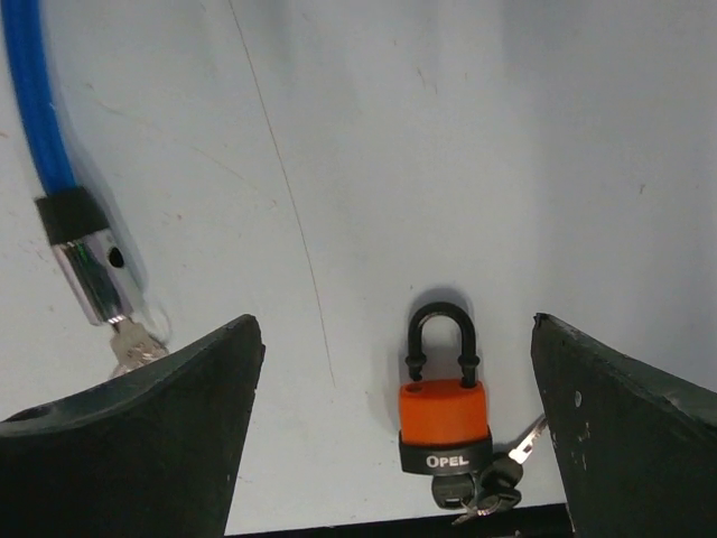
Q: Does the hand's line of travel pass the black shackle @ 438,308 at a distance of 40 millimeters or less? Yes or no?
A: no
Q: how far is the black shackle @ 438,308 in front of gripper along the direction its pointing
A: ~4.8 centimeters
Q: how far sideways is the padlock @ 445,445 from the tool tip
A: 2.3 centimeters to the right
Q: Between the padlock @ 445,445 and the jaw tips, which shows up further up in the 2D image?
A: the jaw tips
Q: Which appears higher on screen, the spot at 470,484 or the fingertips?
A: the fingertips
